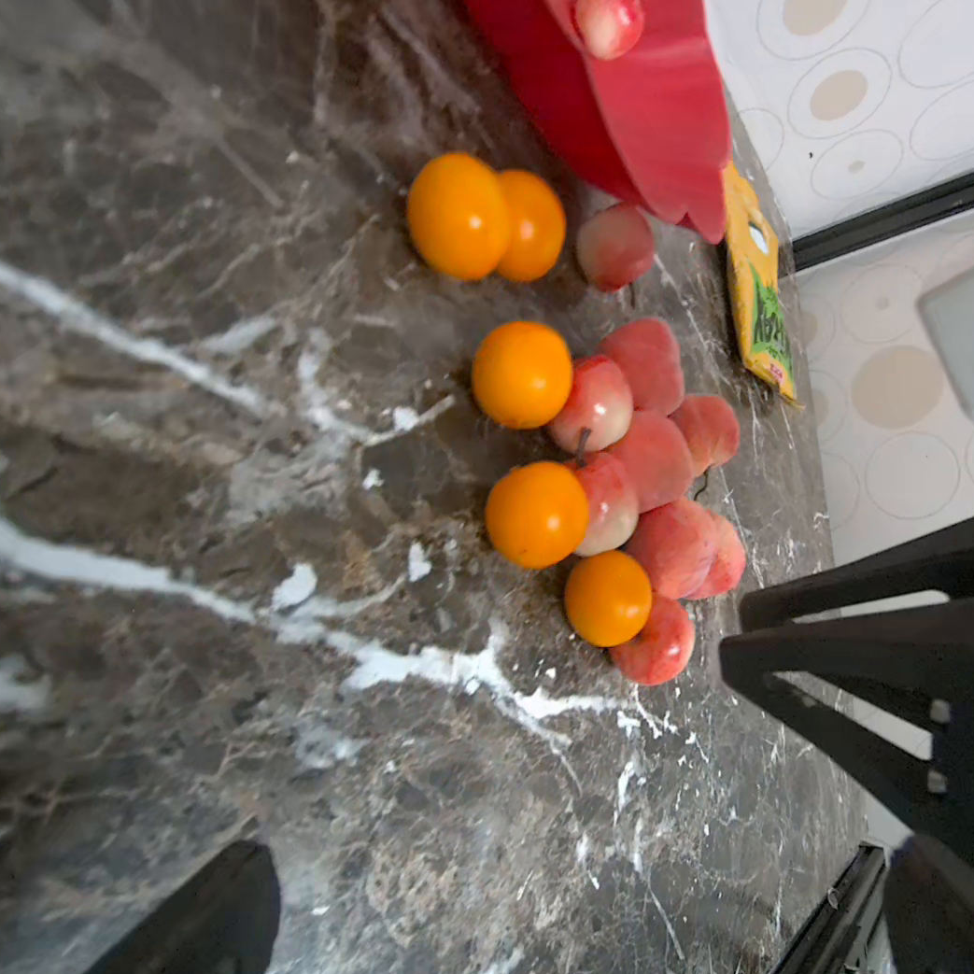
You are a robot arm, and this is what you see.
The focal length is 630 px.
By how much should the gripper move forward to bring its tips level with the red fruit bowl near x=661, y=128?

Around 34 cm to go.

How far do you have to raise or lower the gripper, in its own frame, to point straight at the red fruit bowl?

Looks like 11 cm up.

Teleop check — nudging the hand 20 cm forward, would it still be short of the peach near x=655, y=657?

no

lateral delta fingertips to the red fruit bowl

About 5 cm to the right, I think.

How far does the peach near x=655, y=657 sit to either side of the jaws?

Estimate: 3 cm to the right.

